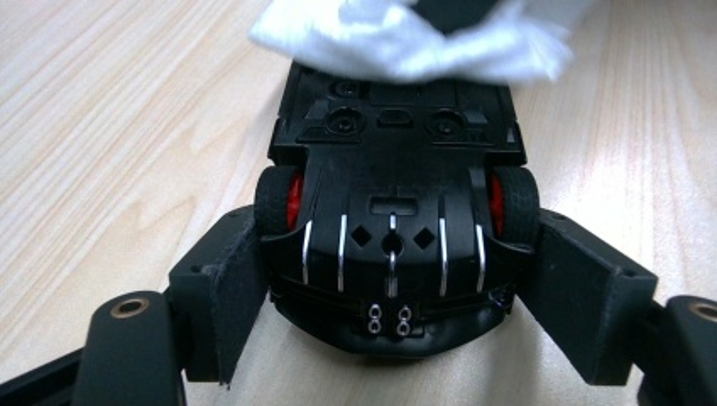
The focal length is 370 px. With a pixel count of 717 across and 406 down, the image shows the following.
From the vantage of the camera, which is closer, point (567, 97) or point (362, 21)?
point (362, 21)

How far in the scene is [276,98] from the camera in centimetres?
16.1

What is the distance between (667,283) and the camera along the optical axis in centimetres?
10.4

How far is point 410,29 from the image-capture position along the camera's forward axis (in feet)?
0.33

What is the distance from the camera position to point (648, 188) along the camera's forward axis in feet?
0.39

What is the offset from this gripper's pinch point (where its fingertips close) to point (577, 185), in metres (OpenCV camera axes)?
(0.064, -0.013, 0.008)

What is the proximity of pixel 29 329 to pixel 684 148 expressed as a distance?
23.1cm

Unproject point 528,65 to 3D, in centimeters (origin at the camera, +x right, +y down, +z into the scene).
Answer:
(4.5, -3.6, 9.6)

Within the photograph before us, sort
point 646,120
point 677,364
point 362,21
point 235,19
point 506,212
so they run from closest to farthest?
point 677,364 → point 506,212 → point 362,21 → point 646,120 → point 235,19

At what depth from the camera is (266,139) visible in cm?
15.0

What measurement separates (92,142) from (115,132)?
0.01 metres

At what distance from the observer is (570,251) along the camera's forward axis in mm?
70

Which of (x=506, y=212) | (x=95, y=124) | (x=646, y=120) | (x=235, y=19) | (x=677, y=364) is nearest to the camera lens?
(x=677, y=364)

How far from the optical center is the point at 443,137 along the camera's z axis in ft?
0.28

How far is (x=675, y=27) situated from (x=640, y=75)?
3.2cm

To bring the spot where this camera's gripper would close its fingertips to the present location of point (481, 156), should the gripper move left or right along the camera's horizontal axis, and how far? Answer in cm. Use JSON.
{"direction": "right", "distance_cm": 1.8}

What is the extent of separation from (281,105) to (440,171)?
45mm

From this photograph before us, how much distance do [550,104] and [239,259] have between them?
0.13 metres

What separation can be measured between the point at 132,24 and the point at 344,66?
0.18m

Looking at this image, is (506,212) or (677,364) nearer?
(677,364)

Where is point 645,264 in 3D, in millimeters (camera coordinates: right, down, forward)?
(84, 18, 107)

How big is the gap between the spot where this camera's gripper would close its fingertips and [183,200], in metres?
0.08

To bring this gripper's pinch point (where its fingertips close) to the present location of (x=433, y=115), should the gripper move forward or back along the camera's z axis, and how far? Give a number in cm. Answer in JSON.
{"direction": "back", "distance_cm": 2.4}

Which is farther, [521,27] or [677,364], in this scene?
[521,27]

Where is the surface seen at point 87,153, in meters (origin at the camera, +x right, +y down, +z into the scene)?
(-0.120, -0.022, 0.161)

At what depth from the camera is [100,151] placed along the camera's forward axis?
0.16m

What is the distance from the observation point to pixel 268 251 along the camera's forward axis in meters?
0.08
